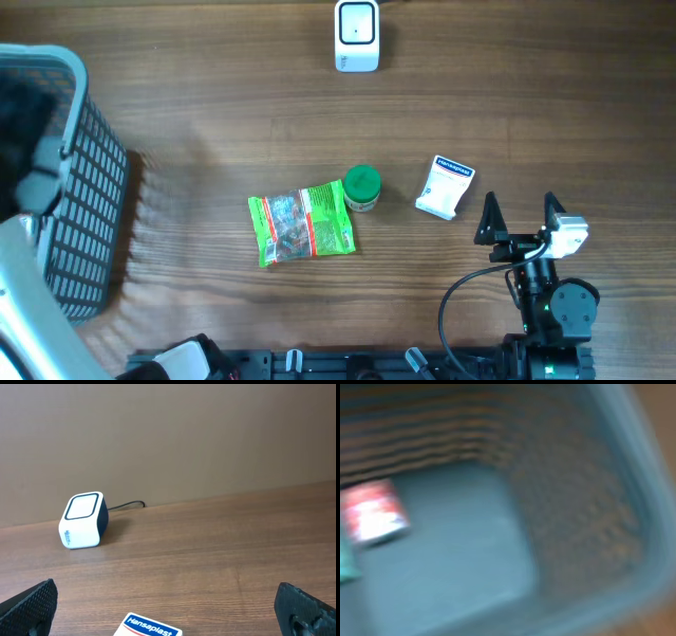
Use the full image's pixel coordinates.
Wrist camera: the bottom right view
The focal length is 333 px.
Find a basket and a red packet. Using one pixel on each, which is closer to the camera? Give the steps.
Basket: at (627, 546), depth ≈ 30.3 cm
Red packet: at (373, 511), depth ≈ 41.5 cm
Depths: 30.3 < 41.5
Closer to the camera: basket
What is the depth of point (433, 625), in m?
0.430
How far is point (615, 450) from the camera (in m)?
0.291
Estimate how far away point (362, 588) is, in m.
0.415
